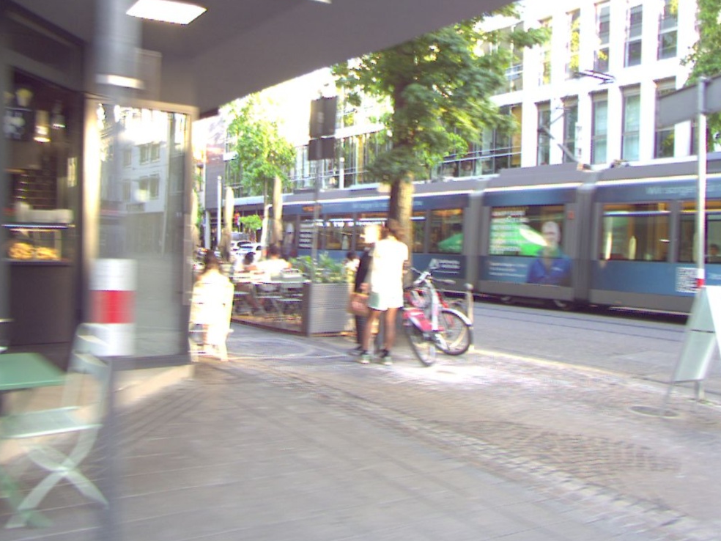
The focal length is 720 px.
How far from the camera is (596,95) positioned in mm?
30086

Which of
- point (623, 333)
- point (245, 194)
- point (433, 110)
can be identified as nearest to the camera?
point (433, 110)

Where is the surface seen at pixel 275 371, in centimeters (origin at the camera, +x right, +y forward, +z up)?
(-89, 746, -101)

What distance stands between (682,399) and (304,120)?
6457mm

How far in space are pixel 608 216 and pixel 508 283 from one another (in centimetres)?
321

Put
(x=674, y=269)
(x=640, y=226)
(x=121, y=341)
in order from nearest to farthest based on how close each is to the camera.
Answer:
(x=121, y=341), (x=674, y=269), (x=640, y=226)

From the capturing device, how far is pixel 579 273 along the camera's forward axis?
17597mm

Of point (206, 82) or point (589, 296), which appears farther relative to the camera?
point (589, 296)

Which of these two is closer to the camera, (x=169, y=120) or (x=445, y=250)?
(x=169, y=120)

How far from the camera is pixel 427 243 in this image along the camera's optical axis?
21614 mm

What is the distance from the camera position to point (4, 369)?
7.36 m

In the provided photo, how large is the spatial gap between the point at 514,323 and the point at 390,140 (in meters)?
4.90

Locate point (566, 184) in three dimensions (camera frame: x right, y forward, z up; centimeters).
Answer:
(487, 1795, 199)

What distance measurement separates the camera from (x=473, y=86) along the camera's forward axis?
30.7 feet

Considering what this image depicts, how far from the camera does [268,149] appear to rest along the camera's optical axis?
4487cm

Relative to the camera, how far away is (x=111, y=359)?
6.17 metres

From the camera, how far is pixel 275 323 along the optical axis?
11997 mm

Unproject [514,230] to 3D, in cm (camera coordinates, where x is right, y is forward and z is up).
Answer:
(389, 1916, 100)

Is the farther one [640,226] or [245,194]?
[245,194]

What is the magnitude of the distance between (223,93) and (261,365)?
4.74m

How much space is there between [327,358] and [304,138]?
12.7ft

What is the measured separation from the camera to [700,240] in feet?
25.9

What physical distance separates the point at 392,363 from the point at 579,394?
2135mm
